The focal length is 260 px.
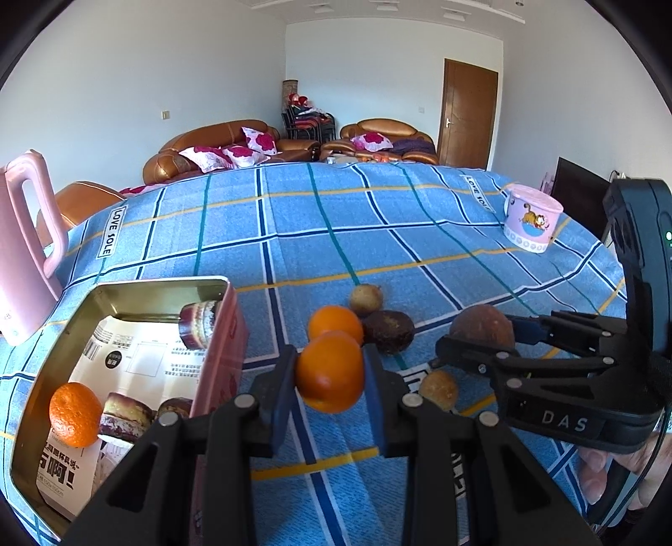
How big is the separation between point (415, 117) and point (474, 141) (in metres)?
1.03

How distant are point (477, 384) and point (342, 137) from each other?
384.6 centimetres

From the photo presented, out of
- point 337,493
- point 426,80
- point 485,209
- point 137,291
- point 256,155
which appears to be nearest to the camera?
point 337,493

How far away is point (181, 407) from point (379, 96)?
430.7 cm

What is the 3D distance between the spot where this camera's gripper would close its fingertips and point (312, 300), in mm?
88

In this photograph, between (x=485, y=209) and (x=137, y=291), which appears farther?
(x=485, y=209)

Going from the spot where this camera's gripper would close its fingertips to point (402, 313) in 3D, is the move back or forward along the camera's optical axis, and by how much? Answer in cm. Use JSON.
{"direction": "forward", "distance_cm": 4.6}

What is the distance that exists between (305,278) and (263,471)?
0.551 ft

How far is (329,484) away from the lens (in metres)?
0.10

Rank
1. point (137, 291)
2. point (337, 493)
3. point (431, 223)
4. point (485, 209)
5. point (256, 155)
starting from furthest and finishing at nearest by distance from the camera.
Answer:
point (256, 155)
point (485, 209)
point (431, 223)
point (137, 291)
point (337, 493)

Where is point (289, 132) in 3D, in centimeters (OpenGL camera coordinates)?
(-59.7, 235.3, -337.2)

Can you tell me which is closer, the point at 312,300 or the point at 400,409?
the point at 400,409

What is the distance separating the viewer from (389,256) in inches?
10.53

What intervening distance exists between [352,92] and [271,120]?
1342 millimetres

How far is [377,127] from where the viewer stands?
310.4 cm

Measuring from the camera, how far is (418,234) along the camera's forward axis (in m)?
0.31

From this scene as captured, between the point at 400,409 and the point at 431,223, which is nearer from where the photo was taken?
the point at 400,409

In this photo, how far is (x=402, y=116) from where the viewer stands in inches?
125.63

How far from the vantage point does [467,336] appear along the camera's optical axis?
0.441ft

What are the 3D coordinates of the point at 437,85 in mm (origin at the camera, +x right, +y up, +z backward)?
(1646, 3053, -2715)

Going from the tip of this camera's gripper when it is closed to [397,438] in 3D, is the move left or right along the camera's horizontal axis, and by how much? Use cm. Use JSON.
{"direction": "right", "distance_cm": 2.1}

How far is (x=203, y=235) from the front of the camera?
27.8cm

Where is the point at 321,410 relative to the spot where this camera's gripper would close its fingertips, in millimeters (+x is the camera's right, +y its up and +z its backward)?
(-3, -20, 25)

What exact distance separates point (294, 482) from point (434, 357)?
12.6 cm

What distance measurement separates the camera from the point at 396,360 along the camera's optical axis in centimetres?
17.1

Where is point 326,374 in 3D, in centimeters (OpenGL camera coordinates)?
(-0.1, -3.6, -10.1)

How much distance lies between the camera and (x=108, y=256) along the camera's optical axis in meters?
0.25
